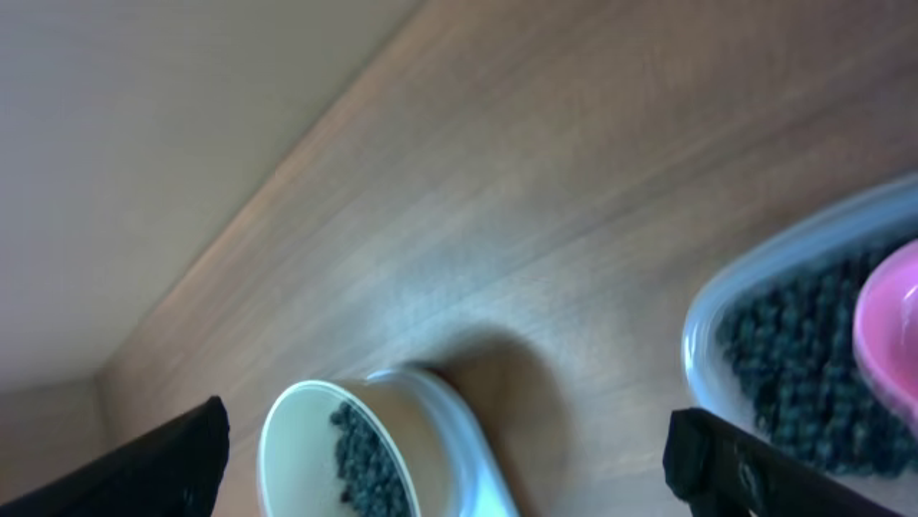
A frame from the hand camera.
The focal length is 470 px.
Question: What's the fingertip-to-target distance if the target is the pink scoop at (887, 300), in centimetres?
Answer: ~19.7 cm

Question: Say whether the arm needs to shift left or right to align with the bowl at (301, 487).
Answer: left

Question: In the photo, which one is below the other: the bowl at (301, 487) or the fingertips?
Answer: the bowl at (301, 487)

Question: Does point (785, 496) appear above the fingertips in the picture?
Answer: no

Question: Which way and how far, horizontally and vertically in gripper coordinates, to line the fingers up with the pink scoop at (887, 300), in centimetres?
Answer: right 17.3 cm; down 2.2 cm

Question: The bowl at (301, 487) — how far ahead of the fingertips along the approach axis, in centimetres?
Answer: ~19.4 cm

